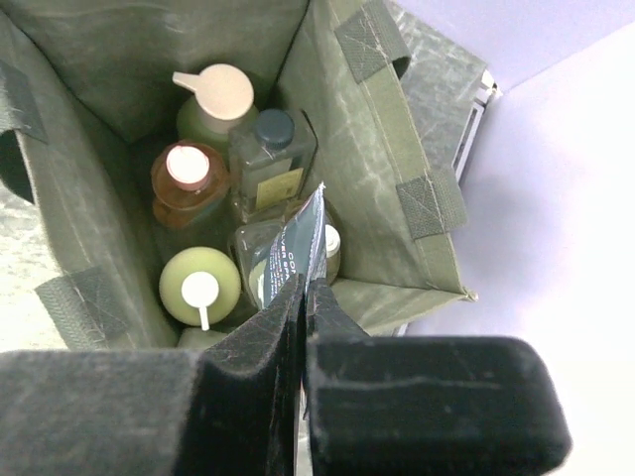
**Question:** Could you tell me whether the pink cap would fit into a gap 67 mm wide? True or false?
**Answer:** True.

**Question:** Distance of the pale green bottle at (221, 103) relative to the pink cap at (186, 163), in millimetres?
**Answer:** 67

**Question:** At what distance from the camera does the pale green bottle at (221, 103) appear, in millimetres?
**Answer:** 325

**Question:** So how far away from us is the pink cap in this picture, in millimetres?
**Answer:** 293

